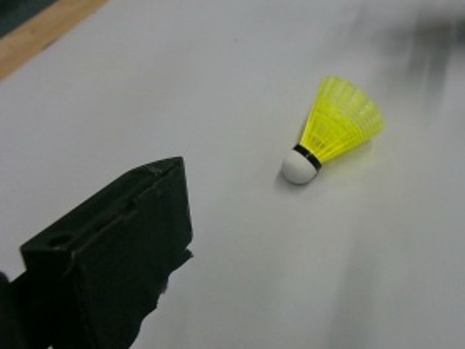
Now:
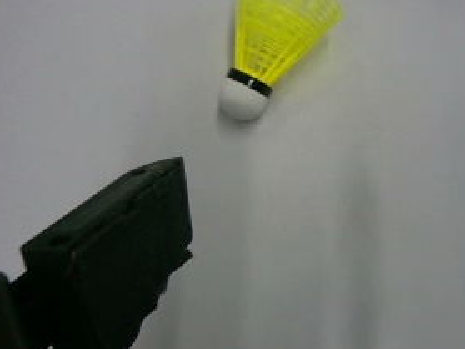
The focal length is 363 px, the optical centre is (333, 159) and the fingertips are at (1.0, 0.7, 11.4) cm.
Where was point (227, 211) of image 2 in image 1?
[260, 246]
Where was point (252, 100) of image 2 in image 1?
[305, 168]
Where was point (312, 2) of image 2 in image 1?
[363, 111]
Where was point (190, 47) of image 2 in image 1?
[273, 130]
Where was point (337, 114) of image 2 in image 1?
[366, 196]
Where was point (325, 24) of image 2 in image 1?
[370, 128]
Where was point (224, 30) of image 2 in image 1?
[299, 124]
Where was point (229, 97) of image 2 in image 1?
[289, 162]
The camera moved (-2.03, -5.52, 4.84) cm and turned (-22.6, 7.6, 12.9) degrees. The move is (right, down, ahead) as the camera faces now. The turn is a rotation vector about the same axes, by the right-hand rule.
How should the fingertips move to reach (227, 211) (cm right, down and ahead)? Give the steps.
In image 1: (260, 246)
Lens distortion: small
Without the rotation = (260, 246) rotated by (22.6, -7.6, -12.9) degrees = (216, 122)
Disparity in y = 122 - 211 = -89 px
Pixels from centre = 122 - 159 = -37 px
Depth = (focal length * move down - pixels from centre * move ahead) / disparity = (363 * (-5.52) - (-37) * 4.84) / (-89) = (-2003.76 - (-179.08)) / (-89) = -1824.68 / (-89) = 20.5 cm
Right of the camera = (x - centre x) * depth / focal length = (227 - 333) * 20.5 / 363 = -6.0 cm
Down from the camera = (y - centre y) * depth / focal length = (211 - 159) * 20.5 / 363 = 2.9 cm
Offset = (right, down, depth) - fingertips = (-6.0, 2.9, 20.5) - (1.0, 0.7, 11.4) = (-7.0, 2.2, 9.1) cm
Between the fingers? no
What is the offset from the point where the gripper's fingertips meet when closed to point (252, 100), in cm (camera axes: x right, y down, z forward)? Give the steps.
In image 1: (305, 168)
Lens distortion: small
Without the rotation = (305, 168) rotated by (22.6, -7.6, -12.9) degrees = (238, 31)
Disparity in y = 31 - 100 = -69 px
Pixels from centre = 31 - 159 = -128 px
Depth = (focal length * move down - pixels from centre * move ahead) / disparity = (363 * (-5.52) - (-128) * 4.84) / (-69) = (-2003.76 - (-619.52)) / (-69) = -1384.24 / (-69) = 20.1 cm
Right of the camera = (x - centre x) * depth / focal length = (252 - 333) * 20.1 / 363 = -4.5 cm
Down from the camera = (y - centre y) * depth / focal length = (100 - 159) * 20.1 / 363 = -3.3 cm
Offset = (right, down, depth) - fingertips = (-4.5, -3.3, 20.1) - (1.0, 0.7, 11.4) = (-5.5, -4.0, 8.7) cm
Between the fingers? no
